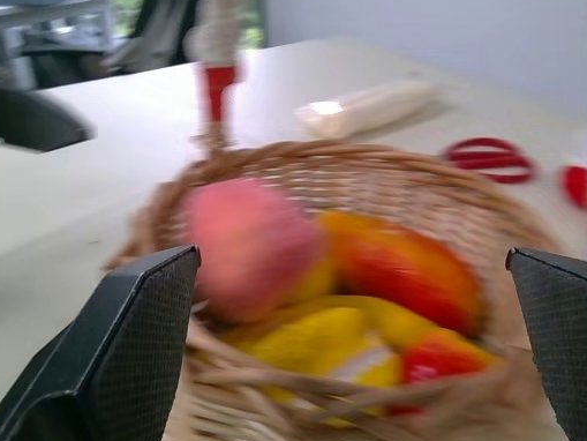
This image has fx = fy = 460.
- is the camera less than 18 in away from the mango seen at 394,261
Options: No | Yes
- Yes
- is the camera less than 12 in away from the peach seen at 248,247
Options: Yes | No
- Yes
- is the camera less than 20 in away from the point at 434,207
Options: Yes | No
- Yes
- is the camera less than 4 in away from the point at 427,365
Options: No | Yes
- No
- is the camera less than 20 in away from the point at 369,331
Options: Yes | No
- Yes
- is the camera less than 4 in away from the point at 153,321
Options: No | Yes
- Yes
